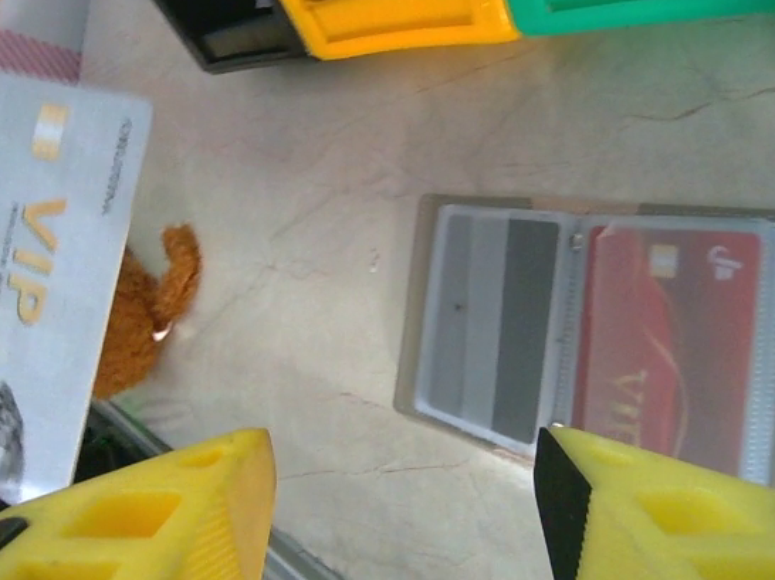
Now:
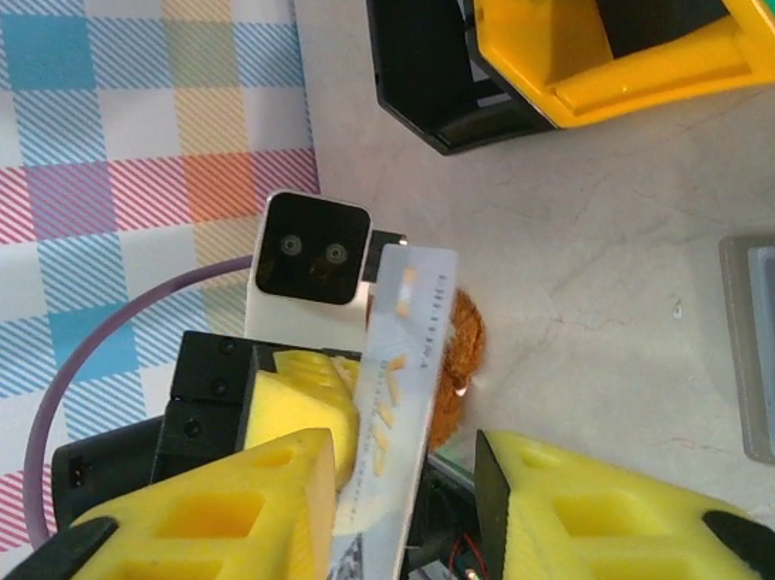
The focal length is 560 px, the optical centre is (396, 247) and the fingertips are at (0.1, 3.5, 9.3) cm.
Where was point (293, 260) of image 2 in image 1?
out of view
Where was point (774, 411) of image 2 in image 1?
[424, 365]
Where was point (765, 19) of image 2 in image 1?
out of view
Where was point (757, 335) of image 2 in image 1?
[427, 289]
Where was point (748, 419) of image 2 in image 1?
[403, 372]
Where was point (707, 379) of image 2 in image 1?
[381, 334]
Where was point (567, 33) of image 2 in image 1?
out of view
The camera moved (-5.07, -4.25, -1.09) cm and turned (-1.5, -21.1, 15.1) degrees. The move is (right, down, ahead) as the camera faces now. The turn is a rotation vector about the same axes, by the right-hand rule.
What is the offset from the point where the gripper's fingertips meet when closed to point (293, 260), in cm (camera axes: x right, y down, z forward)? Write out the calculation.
Same point in image 1: out of view, so can't triangulate
Depth ≈ 21.6 cm
Right of the camera = (x − centre x) × depth / focal length = (293 − 396) × 21.6 / 560 = -4.0 cm
Down from the camera = (y − centre y) × depth / focal length = (260 − 247) × 21.6 / 560 = 0.5 cm
From the fingertips = (right, down, depth) − fingertips = (-4.0, 0.5, 21.6) − (0.1, 3.5, 9.3) = (-4.1, -3.0, 12.3) cm
Would closing now pinch that exact spot? no
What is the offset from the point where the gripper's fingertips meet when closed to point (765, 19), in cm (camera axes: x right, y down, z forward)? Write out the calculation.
Same point in image 1: out of view, so can't triangulate
Depth ≈ 18.0 cm
Right of the camera ≈ 12.0 cm
Down from the camera ≈ -7.4 cm
From the fingertips = (right, down, depth) − fingertips = (12.0, -7.4, 18.0) − (0.1, 3.5, 9.3) = (11.9, -10.9, 8.7) cm
Would closing now pinch that exact spot? no
